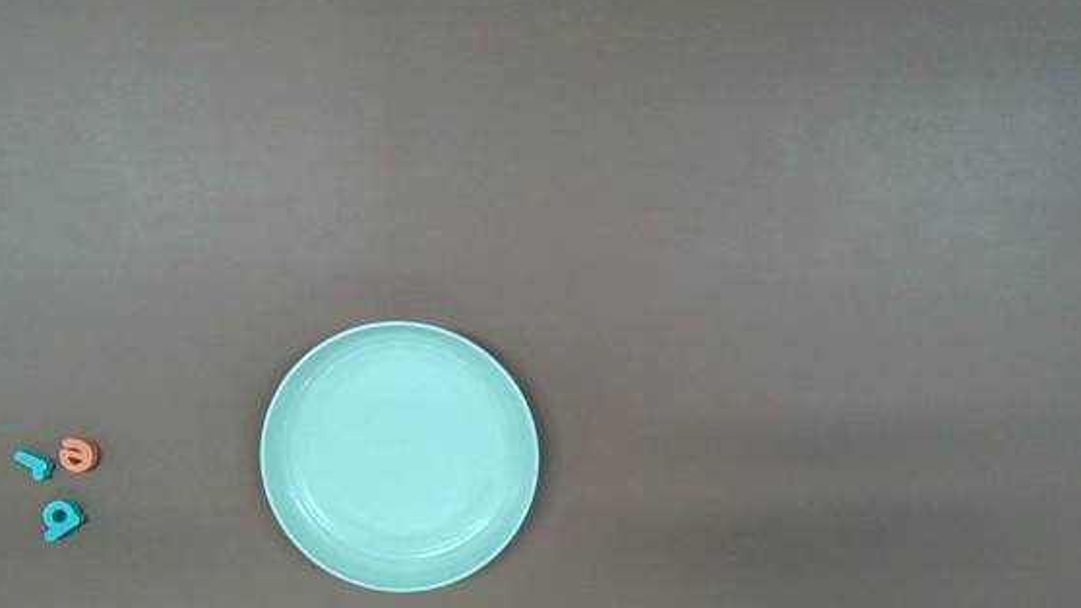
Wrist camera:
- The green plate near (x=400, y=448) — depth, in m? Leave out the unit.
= 0.555
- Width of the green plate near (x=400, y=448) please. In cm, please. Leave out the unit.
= 19.7
